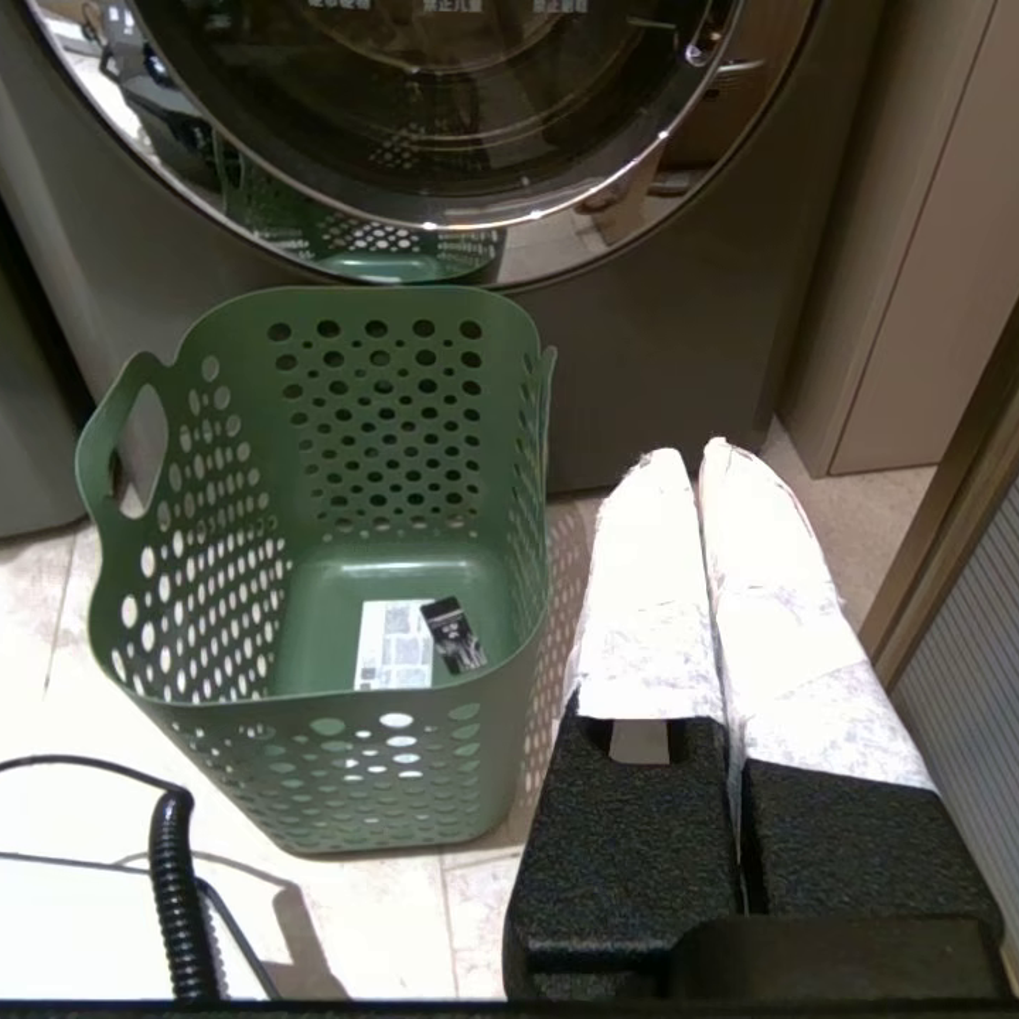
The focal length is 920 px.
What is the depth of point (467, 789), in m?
0.638
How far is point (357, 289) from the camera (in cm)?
73.5
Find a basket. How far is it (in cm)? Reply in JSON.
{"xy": [319, 568], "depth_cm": 90.9}
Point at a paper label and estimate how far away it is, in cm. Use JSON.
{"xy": [395, 644], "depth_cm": 87.2}
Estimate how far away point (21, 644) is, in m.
0.842
